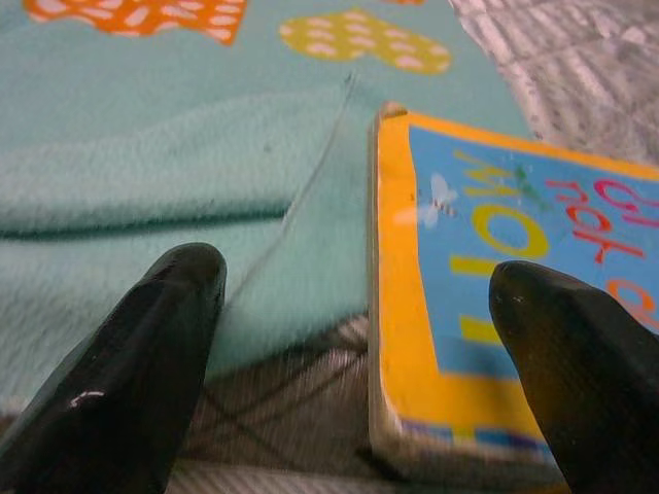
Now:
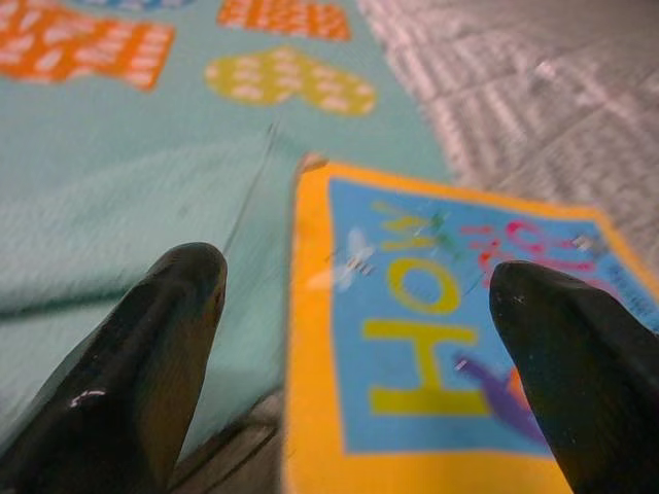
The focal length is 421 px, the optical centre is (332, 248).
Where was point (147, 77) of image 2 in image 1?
[227, 32]
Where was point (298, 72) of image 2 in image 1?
[371, 32]
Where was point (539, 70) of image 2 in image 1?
[626, 36]
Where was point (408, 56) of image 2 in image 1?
[482, 20]
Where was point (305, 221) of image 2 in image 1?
[387, 163]
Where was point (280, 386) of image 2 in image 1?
[369, 309]
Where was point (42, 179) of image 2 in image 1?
[137, 116]
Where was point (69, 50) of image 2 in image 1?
[155, 8]
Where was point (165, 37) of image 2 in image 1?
out of view
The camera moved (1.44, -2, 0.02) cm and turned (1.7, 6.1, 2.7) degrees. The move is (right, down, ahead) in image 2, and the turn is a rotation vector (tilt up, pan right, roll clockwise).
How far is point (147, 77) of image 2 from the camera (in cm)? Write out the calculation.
In image 1: (227, 32)
Lens distortion: small
Corrected for the turn = (227, 32) rotated by (-1.7, -6.1, -2.7) degrees = (170, 47)
Disparity in y = 47 - 77 = -30 px
Pixels from centre = 47 - 248 = -201 px
Depth = (focal length × move down - pixels from centre × move ahead) / disparity = (421 × (-2) - (-201) × 0.02) / (-30) = (-842 - (-4.02)) / (-30) = -837.98 / (-30) = 27.9 cm
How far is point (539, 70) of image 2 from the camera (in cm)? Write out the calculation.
In image 1: (626, 36)
Lens distortion: small
Corrected for the turn = (626, 36) rotated by (-1.7, -6.1, -2.7) degrees = (551, 53)
Disparity in y = 53 - 70 = -17 px
Pixels from centre = 53 - 248 = -195 px
Depth = (focal length × move down - pixels from centre × move ahead) / disparity = (421 × (-2) - (-195) × 0.02) / (-17) = (-842 - (-3.9)) / (-17) = -838.1 / (-17) = 49.3 cm
